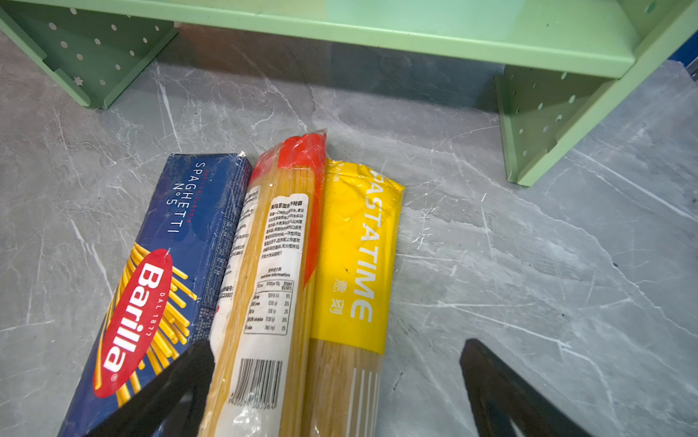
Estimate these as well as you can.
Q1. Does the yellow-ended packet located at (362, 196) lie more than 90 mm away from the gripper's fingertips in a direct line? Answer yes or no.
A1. Yes

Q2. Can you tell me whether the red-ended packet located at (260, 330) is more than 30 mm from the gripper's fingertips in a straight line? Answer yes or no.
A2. Yes

